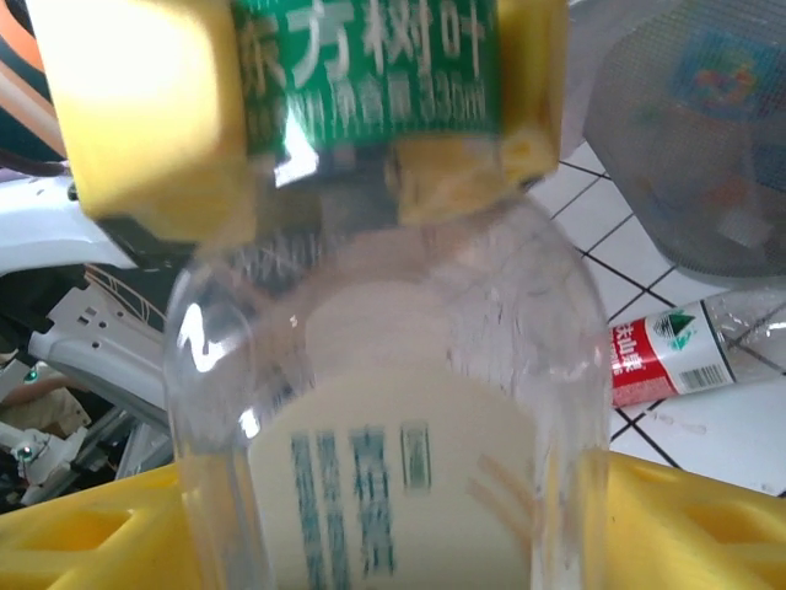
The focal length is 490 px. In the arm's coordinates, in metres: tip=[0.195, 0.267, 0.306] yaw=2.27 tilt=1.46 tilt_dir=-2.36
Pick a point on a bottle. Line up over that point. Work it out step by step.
Bottle: pixel (719, 341)
Going straight down, the gripper lands at: (403, 479)
Error right in the picture ≈ 0.100 m
Error up in the picture ≈ 0.195 m
Picture right, in the arm's axes = (cos(yaw), sin(yaw)) = (cos(2.27), sin(2.27)) = (-0.644, 0.765)
Picture up, in the arm's axes = (-sin(yaw), cos(yaw)) = (-0.765, -0.644)
Move = error right × picture right + error up × picture up = 0.100 × (-0.644, 0.765) + 0.195 × (-0.765, -0.644) = (-0.214, -0.049) m
Target = tip + move = (0.195, 0.267) + (-0.214, -0.049) = (-0.019, 0.218) m
Distance to move = √((-0.214)² + (-0.049)²) = 0.220 m
Already lined up (within 0.02 m)? 0.220 ≥ 0.02, so no
